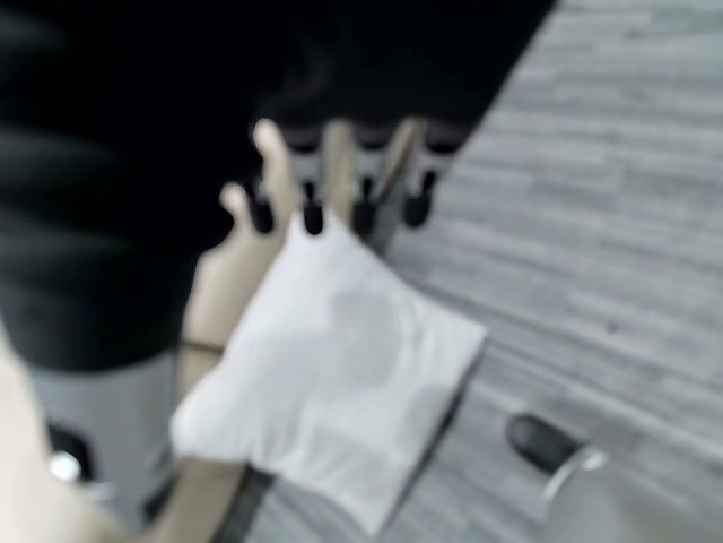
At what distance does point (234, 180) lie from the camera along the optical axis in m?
0.070

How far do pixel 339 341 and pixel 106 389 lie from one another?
46.1 cm

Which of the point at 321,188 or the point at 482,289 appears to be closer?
the point at 321,188

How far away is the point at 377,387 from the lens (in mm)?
544

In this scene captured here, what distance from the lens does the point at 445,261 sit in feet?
2.347

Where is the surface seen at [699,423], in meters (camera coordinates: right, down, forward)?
(0.485, 0.184, 0.481)

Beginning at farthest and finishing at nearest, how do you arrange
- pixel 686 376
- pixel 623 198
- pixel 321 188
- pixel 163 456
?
pixel 623 198 > pixel 686 376 > pixel 321 188 > pixel 163 456

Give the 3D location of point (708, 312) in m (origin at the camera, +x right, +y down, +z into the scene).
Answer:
(0.525, 0.035, 0.510)

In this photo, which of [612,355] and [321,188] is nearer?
[321,188]

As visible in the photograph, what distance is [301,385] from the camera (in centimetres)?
50.3

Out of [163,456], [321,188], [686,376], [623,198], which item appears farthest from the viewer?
[623,198]

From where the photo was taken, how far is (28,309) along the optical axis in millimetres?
61

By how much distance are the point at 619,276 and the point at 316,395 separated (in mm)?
514

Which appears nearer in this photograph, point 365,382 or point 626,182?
point 365,382

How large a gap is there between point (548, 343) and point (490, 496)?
26.3 centimetres

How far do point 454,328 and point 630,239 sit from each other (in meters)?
0.318

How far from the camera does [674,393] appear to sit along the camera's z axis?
0.502 meters

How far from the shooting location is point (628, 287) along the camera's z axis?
56.4cm

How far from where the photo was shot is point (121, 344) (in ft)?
0.218

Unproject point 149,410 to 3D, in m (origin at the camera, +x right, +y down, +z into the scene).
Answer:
(-0.042, 0.026, 0.077)

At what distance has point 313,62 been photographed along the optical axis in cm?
6.7

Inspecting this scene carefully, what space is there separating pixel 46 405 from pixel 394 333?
0.511 meters

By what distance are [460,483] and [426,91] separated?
657mm
